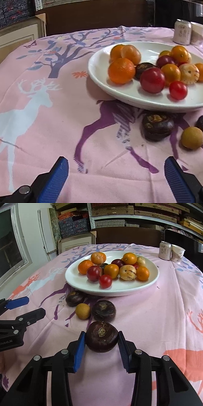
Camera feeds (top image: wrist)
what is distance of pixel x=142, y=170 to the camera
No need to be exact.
About 6 in
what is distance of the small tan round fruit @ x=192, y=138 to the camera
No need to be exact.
About 6 in
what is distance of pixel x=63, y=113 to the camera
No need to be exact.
About 9 in
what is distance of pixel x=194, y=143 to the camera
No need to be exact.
About 6 in
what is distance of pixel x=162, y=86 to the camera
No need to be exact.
About 9 in
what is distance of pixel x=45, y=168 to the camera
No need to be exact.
About 6 in
